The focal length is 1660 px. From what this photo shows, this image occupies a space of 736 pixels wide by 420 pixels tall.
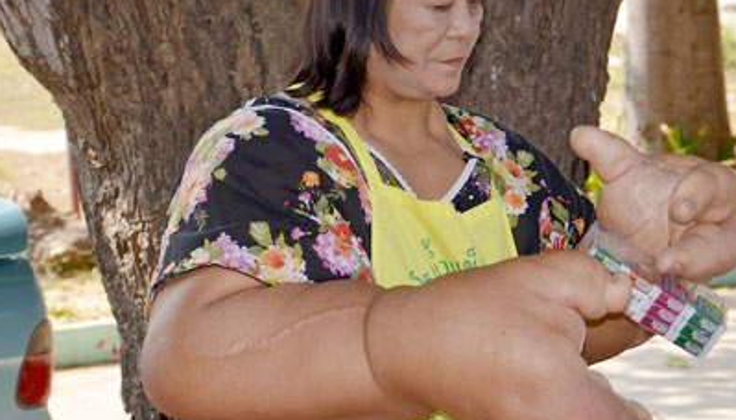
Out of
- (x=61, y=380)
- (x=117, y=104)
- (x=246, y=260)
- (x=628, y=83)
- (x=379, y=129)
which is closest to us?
(x=246, y=260)

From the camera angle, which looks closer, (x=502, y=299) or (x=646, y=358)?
(x=502, y=299)

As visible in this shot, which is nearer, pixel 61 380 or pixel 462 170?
pixel 462 170

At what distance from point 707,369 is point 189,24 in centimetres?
416

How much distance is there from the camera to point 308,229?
2.26 metres

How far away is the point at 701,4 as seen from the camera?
31.9 feet

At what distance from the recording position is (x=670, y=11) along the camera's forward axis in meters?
9.70

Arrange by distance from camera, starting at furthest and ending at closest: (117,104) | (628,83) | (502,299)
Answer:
(628,83), (117,104), (502,299)

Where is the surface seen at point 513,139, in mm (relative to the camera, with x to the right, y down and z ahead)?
(247, -120, 2809)

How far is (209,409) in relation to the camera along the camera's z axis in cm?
196

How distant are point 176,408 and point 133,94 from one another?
1762 millimetres

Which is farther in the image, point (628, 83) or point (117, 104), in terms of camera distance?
point (628, 83)

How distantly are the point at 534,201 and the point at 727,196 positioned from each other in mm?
488

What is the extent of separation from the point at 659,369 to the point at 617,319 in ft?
15.7

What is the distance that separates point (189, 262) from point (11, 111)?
489 inches

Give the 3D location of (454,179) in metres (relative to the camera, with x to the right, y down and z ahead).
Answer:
(0.14, -0.05, 2.62)

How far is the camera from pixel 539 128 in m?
3.84

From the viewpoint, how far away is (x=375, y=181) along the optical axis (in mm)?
2425

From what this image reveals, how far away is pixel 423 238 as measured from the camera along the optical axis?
2.47 m

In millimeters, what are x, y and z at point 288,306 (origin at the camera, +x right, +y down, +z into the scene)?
(-91, 112, 1918)

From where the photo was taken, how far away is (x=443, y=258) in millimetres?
2485

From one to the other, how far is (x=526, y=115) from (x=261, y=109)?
153 centimetres

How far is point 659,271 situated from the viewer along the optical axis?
6.86 feet
